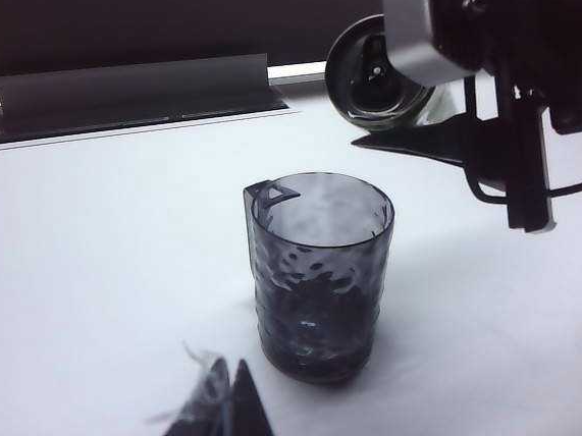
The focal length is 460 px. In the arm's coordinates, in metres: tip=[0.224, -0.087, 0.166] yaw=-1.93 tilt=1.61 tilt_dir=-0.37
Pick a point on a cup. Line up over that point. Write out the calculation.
Cup: pixel (318, 226)
Where the gripper would land: below the image
Error right in the image ≈ 0.034 m
Error up in the image ≈ 0.188 m
Image right, in the arm's axes = (cos(yaw), sin(yaw)) = (cos(-1.93), sin(-1.93)) = (-0.352, -0.936)
Image up, in the arm's axes = (-sin(yaw), cos(yaw)) = (0.936, -0.352)
Move = error right · image right + error up · image up = 0.034 · (-0.352, -0.936) + 0.188 · (0.936, -0.352) = (0.164, -0.098) m
Goal = tip + move = (0.224, -0.087) + (0.164, -0.098) = (0.388, -0.185) m
Length of the move = √(0.164² + (-0.098)²) = 0.191 m
Lined up already (within 0.02 m)? 0.191 ≥ 0.02, so no
